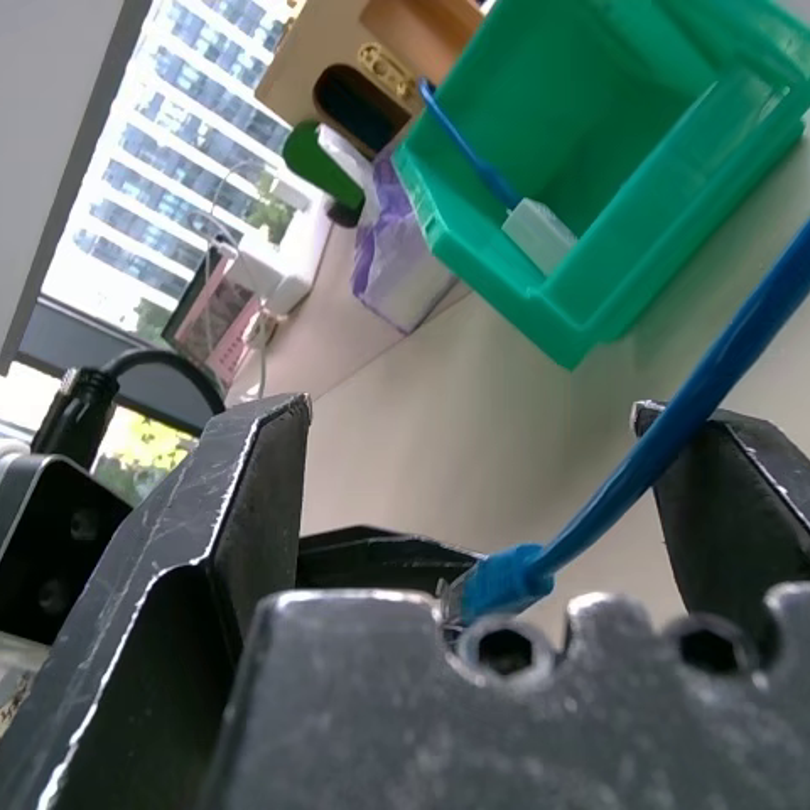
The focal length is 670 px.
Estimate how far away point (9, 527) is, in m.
0.144
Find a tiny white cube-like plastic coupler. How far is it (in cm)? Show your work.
Location: (534, 228)
Opposite edges: (523, 250), (556, 217)
Span in the image = sqrt((556 - 523)^2 + (250 - 217)^2) = 47 px
True span ≈ 2.0 cm
Distance from the camera = focal length * true span / span in the image = 670 * 2.0 / 47 = 28.5 cm
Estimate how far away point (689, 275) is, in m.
0.245
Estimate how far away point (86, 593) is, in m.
0.060
